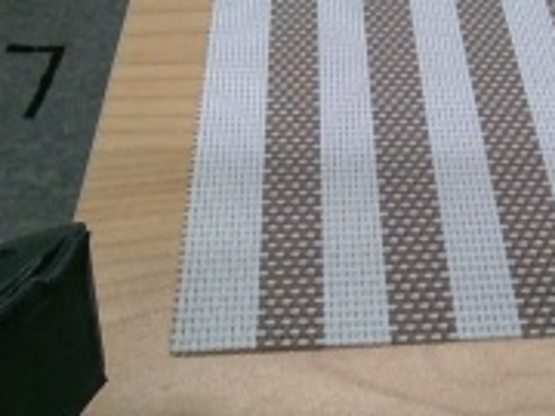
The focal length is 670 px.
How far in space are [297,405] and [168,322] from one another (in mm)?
27

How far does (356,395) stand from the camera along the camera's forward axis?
0.107 meters

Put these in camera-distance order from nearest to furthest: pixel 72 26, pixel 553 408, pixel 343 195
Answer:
pixel 553 408 → pixel 343 195 → pixel 72 26

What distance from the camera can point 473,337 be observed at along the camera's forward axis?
11.0 cm

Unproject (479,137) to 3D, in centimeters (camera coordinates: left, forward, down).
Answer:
(-4.2, 13.5, -1.5)

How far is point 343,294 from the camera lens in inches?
4.64

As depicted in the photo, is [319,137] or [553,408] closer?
[553,408]

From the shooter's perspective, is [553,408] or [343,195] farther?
[343,195]

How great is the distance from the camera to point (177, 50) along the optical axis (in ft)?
0.520

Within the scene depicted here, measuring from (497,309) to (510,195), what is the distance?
1.00 inches

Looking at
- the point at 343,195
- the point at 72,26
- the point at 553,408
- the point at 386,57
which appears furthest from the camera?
the point at 72,26

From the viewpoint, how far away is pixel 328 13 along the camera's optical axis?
0.162 metres

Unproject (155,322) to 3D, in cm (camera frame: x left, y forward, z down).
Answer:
(2.0, 11.9, 2.0)

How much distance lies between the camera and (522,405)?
0.338ft

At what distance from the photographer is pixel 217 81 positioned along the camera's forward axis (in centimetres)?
15.2

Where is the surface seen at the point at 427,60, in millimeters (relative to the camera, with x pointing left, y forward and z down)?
(-34, 149, -34)

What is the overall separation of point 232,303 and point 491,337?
0.045 metres

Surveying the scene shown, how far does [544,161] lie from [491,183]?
0.041ft

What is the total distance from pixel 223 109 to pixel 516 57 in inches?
2.65

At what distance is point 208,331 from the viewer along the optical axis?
0.383 feet

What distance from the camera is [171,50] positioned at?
15.9 cm

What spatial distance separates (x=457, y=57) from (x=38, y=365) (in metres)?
0.112

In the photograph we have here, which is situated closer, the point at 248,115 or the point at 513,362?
the point at 513,362
